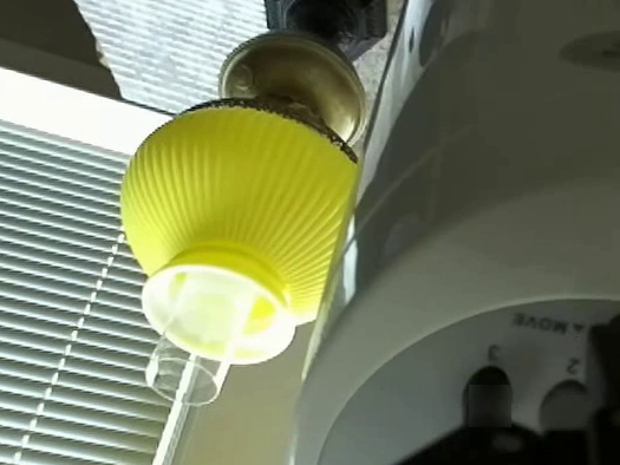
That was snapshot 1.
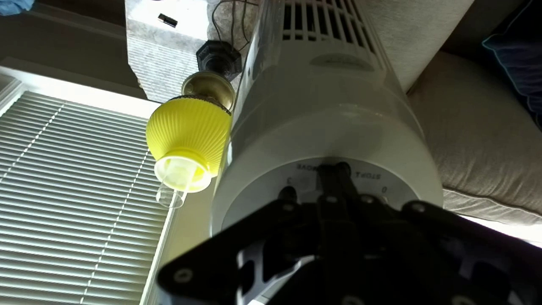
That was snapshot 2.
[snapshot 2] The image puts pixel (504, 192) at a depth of 85.9 cm.
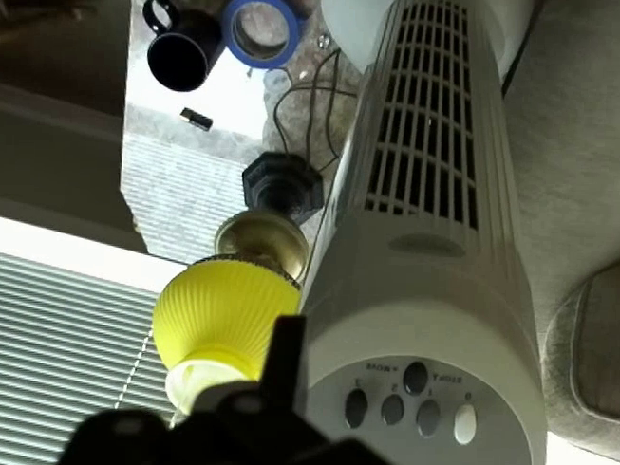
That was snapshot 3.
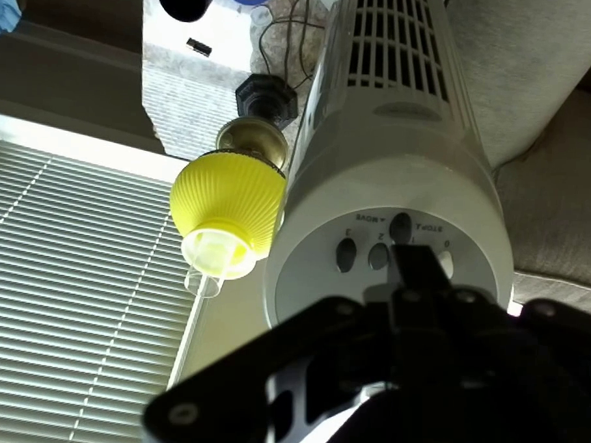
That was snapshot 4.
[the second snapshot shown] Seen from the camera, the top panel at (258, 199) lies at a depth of 17.2 cm.
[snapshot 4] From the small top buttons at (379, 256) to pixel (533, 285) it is 75.3 cm.
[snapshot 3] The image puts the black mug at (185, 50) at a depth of 97.0 cm.
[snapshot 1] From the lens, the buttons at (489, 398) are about 19.0 cm away.
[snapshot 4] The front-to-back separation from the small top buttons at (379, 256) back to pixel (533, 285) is 62.5 cm.
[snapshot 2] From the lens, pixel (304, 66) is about 18.3 cm away.
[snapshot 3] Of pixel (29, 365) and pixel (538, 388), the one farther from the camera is pixel (29, 365).
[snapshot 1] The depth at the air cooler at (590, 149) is 17.4 cm.
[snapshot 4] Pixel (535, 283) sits 88.2 cm from the camera.
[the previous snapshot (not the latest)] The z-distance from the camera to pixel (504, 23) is 90.6 cm.
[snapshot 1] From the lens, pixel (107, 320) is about 102.9 cm away.
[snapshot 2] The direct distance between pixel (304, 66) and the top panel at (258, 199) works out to 8.2 cm.
